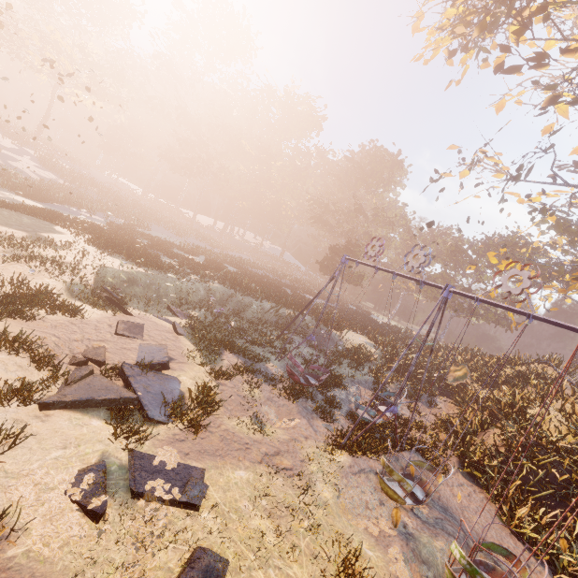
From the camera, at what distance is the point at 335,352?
19875mm

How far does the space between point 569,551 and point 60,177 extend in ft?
176

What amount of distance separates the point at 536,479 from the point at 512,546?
2952 mm

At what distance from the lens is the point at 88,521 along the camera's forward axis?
486cm

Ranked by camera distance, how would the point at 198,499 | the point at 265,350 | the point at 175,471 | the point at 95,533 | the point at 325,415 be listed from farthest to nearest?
the point at 265,350 → the point at 325,415 → the point at 175,471 → the point at 198,499 → the point at 95,533

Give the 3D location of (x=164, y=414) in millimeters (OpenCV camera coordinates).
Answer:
(-3232, 3264, 7774)

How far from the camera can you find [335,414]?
12.4 metres

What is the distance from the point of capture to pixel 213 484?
649cm

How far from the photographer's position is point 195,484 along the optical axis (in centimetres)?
614

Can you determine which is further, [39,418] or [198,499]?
[39,418]

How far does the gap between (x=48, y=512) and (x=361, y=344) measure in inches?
715

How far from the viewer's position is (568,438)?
11.4 meters

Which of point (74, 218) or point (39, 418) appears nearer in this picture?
point (39, 418)

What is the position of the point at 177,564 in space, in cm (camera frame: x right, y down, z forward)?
(-178, 439, 476)

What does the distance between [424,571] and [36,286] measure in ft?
48.5

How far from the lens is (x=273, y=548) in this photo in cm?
562

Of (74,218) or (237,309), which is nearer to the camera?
(237,309)

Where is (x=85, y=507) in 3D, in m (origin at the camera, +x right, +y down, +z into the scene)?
(-3.34, 3.59, 4.93)

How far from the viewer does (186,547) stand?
505 centimetres

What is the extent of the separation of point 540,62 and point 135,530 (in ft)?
81.3

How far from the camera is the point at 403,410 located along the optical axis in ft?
52.3

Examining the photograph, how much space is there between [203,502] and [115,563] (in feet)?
5.77

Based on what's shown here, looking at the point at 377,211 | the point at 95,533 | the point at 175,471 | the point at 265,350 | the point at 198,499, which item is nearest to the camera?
the point at 95,533
